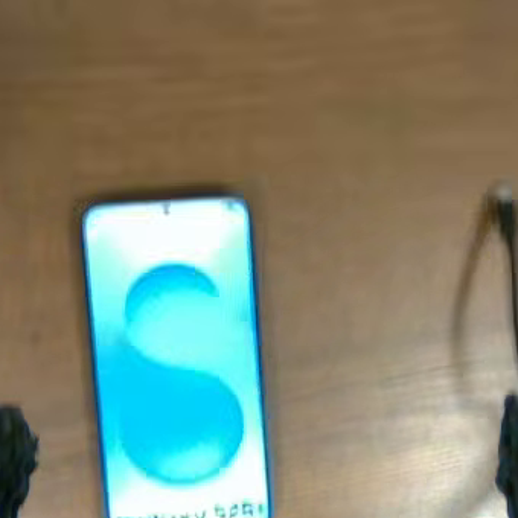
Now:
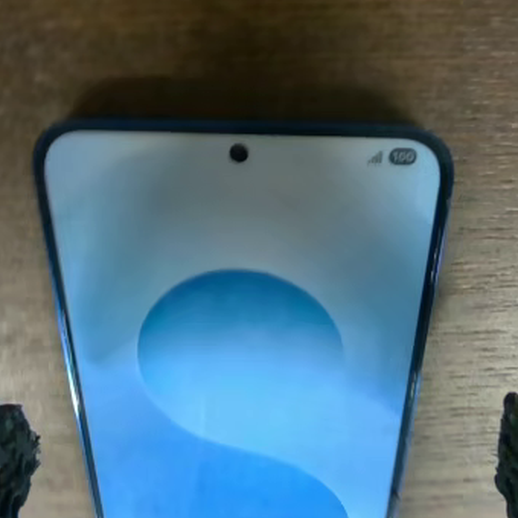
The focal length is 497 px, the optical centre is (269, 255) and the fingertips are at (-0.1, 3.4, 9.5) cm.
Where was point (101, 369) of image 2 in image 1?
[106, 326]
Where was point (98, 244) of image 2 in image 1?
[106, 257]
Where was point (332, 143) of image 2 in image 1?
[204, 202]
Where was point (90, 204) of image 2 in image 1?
[103, 240]
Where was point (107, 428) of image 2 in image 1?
[107, 366]
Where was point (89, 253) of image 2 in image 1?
[102, 262]
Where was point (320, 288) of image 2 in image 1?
[207, 268]
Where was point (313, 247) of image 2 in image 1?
[201, 248]
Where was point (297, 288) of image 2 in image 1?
[197, 269]
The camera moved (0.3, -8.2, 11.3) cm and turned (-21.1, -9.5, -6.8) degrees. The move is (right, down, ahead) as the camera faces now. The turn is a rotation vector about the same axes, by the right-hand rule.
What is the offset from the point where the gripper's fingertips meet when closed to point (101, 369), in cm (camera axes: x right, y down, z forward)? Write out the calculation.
In image 1: (106, 326)
Lens distortion: small
Without the rotation = (106, 326) rotated by (21.1, 9.5, 6.8) degrees = (195, 127)
Parallax in y = 127 - 369 = -242 px
Pixels from centre = 127 - 255 = -128 px
Depth = (focal length * move down - pixels from centre * move ahead) / parallax = (497 * (-8.2) - (-128) * 11.3) / (-242) = (-4075.4 - (-1446.4)) / (-242) = -2629 / (-242) = 10.9 cm
Right of the camera = (x - centre x) * depth / focal length = (101 - 269) * 10.9 / 497 = -3.7 cm
Down from the camera = (y - centre y) * depth / focal length = (369 - 255) * 10.9 / 497 = 2.5 cm
From the fingertips = (right, down, depth) - fingertips = (-3.7, 2.5, 10.9) - (-0.1, 3.4, 9.5) = (-3.6, -0.9, 1.4) cm
If I closed now, would that point be between the fingertips? no
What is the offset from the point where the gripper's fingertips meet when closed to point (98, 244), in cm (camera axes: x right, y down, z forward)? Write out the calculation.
In image 1: (106, 257)
Lens distortion: small
Without the rotation = (106, 257) rotated by (21.1, 9.5, 6.8) degrees = (197, 54)
Parallax in y = 54 - 244 = -190 px
Pixels from centre = 54 - 255 = -201 px
Depth = (focal length * move down - pixels from centre * move ahead) / parallax = (497 * (-8.2) - (-201) * 11.3) / (-190) = (-4075.4 - (-2271.3)) / (-190) = -1804.1 / (-190) = 9.5 cm
Right of the camera = (x - centre x) * depth / focal length = (98 - 269) * 9.5 / 497 = -3.3 cm
Down from the camera = (y - centre y) * depth / focal length = (244 - 255) * 9.5 / 497 = -0.2 cm
From the fingertips = (right, down, depth) - fingertips = (-3.3, -0.2, 9.5) - (-0.1, 3.4, 9.5) = (-3.2, -3.6, 0.0) cm
If I closed now, would that point be between the fingertips? no
